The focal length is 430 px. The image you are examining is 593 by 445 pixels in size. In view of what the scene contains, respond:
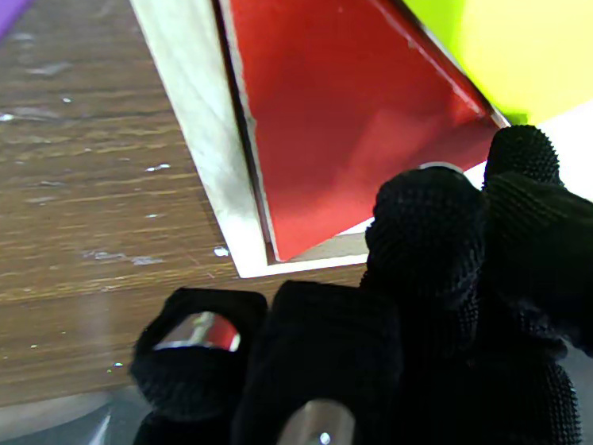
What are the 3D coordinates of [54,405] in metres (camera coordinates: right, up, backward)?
(-0.212, -0.163, -0.425)

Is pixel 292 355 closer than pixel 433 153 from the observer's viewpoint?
Yes

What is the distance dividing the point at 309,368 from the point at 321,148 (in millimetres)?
53

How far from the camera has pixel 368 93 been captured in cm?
8.6

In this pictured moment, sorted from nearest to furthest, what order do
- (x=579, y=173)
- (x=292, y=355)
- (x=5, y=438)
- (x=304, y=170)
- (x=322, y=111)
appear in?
1. (x=292, y=355)
2. (x=322, y=111)
3. (x=304, y=170)
4. (x=579, y=173)
5. (x=5, y=438)

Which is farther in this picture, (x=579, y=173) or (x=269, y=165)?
(x=579, y=173)

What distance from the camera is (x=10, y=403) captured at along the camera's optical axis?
0.406 m

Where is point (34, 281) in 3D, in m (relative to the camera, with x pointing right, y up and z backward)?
(-0.097, -0.022, -0.181)

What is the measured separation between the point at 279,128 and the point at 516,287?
0.057 meters

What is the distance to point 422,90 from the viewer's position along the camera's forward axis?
8.6cm

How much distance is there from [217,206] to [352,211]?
0.041m

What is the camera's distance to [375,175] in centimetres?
11.6

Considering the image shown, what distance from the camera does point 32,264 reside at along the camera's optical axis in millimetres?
166

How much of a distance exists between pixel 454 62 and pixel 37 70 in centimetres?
7.9

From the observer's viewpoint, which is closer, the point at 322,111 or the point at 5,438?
the point at 322,111

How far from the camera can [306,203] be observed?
125mm

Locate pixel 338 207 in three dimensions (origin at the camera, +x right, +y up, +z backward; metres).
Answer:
(0.013, 0.004, -0.131)

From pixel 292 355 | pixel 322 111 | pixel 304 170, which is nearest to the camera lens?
pixel 292 355

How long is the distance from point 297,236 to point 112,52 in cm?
7.7

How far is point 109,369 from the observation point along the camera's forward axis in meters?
0.349

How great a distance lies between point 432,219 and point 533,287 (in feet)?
0.077

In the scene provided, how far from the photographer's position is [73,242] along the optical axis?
0.507ft

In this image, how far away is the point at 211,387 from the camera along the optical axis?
0.082 m
